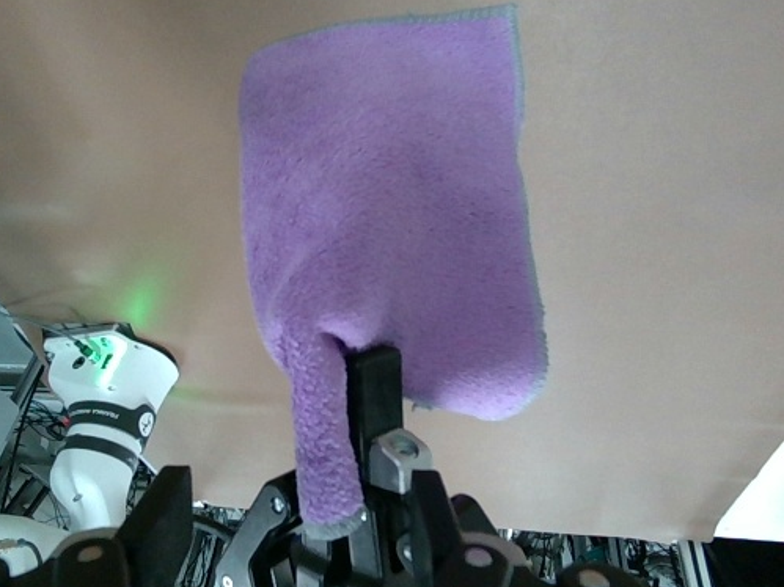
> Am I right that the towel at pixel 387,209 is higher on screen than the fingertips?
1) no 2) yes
2
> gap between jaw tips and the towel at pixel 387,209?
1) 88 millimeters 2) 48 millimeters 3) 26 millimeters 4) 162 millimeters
1
